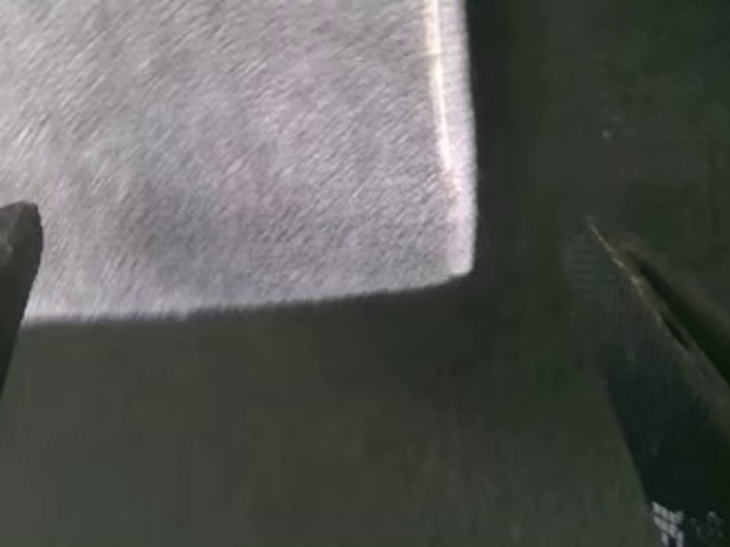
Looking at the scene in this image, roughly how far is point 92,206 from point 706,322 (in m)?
0.12

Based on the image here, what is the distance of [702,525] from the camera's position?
96mm

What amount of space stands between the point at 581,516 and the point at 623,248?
98 millimetres

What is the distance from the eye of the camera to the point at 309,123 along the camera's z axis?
0.15 m

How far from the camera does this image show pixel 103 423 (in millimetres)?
183

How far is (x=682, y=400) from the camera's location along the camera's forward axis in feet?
0.33

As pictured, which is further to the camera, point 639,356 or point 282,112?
point 282,112

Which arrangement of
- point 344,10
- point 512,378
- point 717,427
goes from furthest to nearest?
point 512,378, point 344,10, point 717,427

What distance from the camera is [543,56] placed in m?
0.15

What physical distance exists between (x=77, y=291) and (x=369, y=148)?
77 mm

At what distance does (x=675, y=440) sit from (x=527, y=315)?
0.07 metres

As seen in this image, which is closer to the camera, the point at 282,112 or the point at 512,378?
the point at 282,112

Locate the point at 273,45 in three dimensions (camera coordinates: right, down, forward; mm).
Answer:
(-19, -47, 149)

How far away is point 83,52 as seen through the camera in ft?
0.48

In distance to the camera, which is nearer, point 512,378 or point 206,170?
point 206,170

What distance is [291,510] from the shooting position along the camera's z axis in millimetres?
192

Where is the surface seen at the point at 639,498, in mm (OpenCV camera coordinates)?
(66, 55, 191)

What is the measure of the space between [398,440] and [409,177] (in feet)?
0.22

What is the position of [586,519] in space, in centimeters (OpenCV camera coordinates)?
(5.4, 6.1, 19.2)

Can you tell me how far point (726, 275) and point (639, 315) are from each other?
0.07 meters

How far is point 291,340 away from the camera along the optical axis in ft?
0.57

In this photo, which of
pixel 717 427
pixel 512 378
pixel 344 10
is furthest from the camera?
pixel 512 378

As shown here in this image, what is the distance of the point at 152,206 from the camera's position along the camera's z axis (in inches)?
6.29
